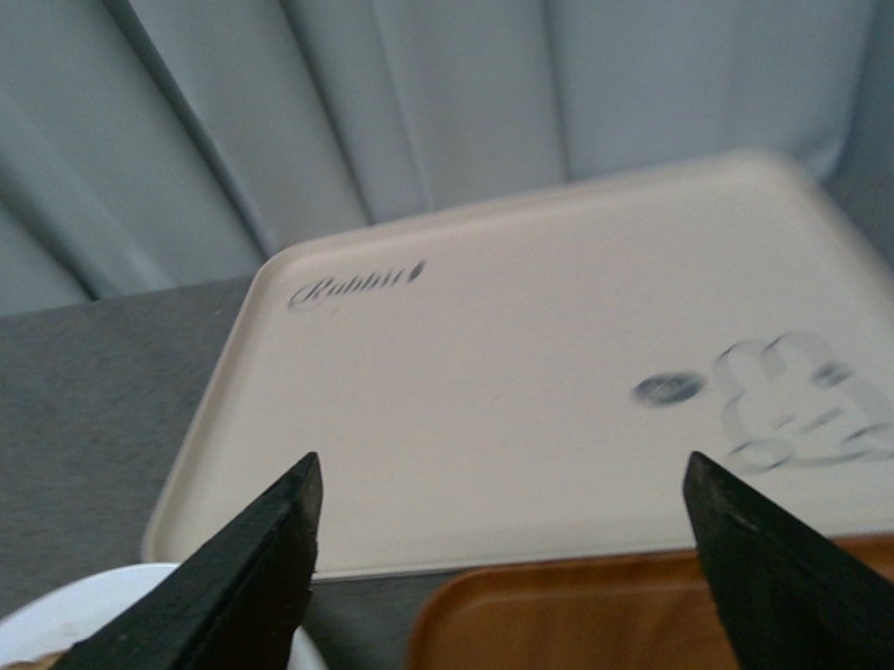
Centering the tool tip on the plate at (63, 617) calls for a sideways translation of 18 centimeters left.
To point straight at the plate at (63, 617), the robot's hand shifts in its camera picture down.
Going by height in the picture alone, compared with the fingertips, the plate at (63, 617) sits lower.
